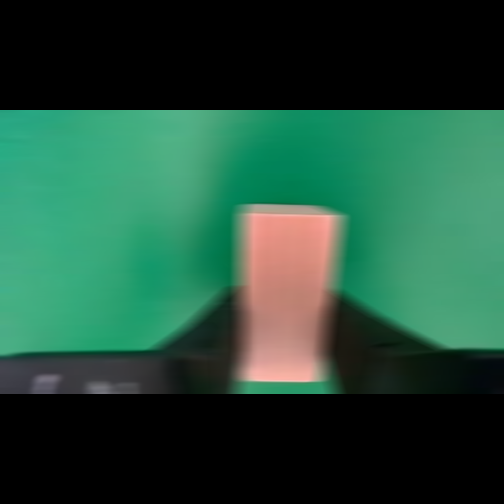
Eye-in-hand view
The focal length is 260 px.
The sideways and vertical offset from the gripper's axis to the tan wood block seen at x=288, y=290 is 0.1 cm to the right and 1.7 cm up.
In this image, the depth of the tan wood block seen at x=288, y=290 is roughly 8.1 cm.
